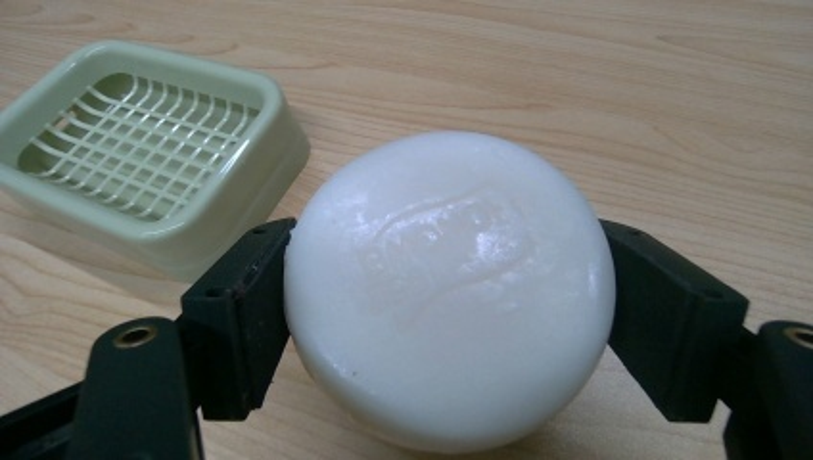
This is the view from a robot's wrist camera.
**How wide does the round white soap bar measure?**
Around 2.5 inches

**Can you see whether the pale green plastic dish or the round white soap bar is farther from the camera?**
The pale green plastic dish

